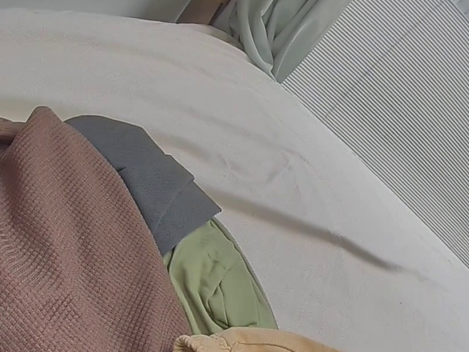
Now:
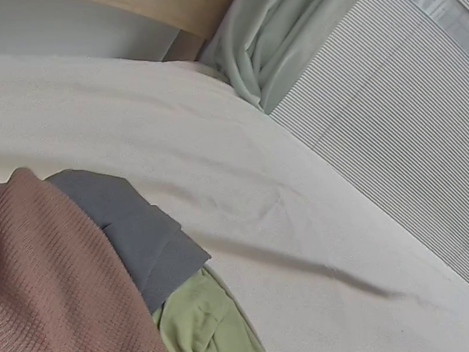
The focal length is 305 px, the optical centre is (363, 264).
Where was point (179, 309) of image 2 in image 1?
[188, 255]
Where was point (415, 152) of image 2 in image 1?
[424, 132]
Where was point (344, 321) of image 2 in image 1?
[345, 287]
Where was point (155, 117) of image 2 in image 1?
[169, 75]
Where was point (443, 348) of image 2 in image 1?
[439, 325]
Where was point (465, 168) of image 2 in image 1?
out of view
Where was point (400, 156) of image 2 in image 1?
[409, 135]
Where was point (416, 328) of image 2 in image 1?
[414, 302]
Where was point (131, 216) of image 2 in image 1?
[147, 162]
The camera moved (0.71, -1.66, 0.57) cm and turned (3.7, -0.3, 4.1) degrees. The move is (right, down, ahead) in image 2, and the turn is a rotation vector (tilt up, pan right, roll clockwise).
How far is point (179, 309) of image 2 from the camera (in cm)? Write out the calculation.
Match in image 1: (188, 255)
Lens distortion: too large to triangulate
Depth ≈ 19.0 cm
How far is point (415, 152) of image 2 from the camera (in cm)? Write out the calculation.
Match in image 1: (424, 132)
Lens distortion: too large to triangulate
Depth ≈ 115.3 cm
